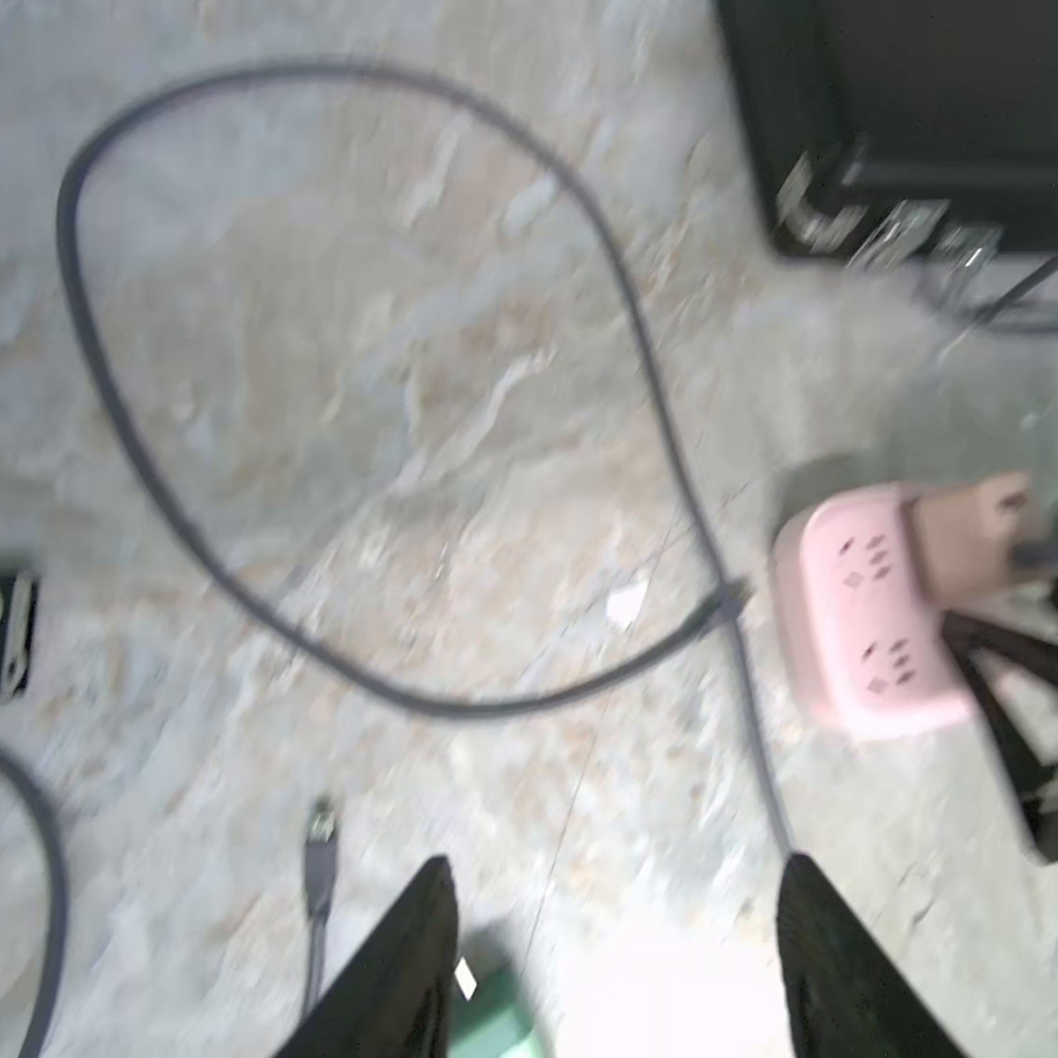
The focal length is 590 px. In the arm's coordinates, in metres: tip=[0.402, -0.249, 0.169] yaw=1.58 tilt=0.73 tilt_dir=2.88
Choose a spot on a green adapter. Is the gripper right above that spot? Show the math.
Green adapter: at (496, 1012)
Going straight down, the gripper lands at: (531, 763)
Gap right in the picture ≈ -0.013 m
Gap up in the picture ≈ -0.074 m
Picture right, in the arm's axes = (cos(yaw), sin(yaw)) = (cos(1.58), sin(1.58)) = (-0.009, 1.000)
Picture up, in the arm's axes = (-sin(yaw), cos(yaw)) = (-1.000, -0.009)
Move = gap right × picture right + gap up × picture up = -0.013 × (-0.009, 1.000) + (-0.074) × (-1.000, -0.009) = (0.074, -0.012) m
New position = tip + move = (0.402, -0.249) + (0.074, -0.012) = (0.476, -0.261) m
Length of the move = √(0.074² + (-0.012)²) = 0.075 m
Lined up (within 0.02 m)? 0.075 ≥ 0.02, so no
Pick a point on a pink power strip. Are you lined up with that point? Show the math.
Pink power strip: at (862, 614)
Going straight down, the gripper lands at: (531, 763)
Gap right in the picture ≈ 0.133 m
Gap up in the picture ≈ 0.054 m
Picture right, in the arm's axes = (cos(yaw), sin(yaw)) = (cos(1.58), sin(1.58)) = (-0.009, 1.000)
Picture up, in the arm's axes = (-sin(yaw), cos(yaw)) = (-1.000, -0.009)
Move = gap right × picture right + gap up × picture up = 0.133 × (-0.009, 1.000) + 0.054 × (-1.000, -0.009) = (-0.055, 0.133) m
New position = tip + move = (0.402, -0.249) + (-0.055, 0.133) = (0.347, -0.116) m
Length of the move = √((-0.055)² + 0.133²) = 0.144 m
Lined up (within 0.02 m)? 0.144 ≥ 0.02, so no
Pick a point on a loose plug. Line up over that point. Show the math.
Loose plug: at (320, 830)
Going straight down, the gripper lands at: (531, 763)
Gap right in the picture ≈ -0.077 m
Gap up in the picture ≈ -0.019 m
Picture right, in the arm's axes = (cos(yaw), sin(yaw)) = (cos(1.58), sin(1.58)) = (-0.009, 1.000)
Picture up, in the arm's axes = (-sin(yaw), cos(yaw)) = (-1.000, -0.009)
Move = gap right × picture right + gap up × picture up = -0.077 × (-0.009, 1.000) + (-0.019) × (-1.000, -0.009) = (0.020, -0.077) m
New position = tip + move = (0.402, -0.249) + (0.020, -0.077) = (0.422, -0.326) m
Length of the move = √(0.020² + (-0.077)²) = 0.080 m
Lined up before moving (within 0.02 m)? 0.080 ≥ 0.02, so no
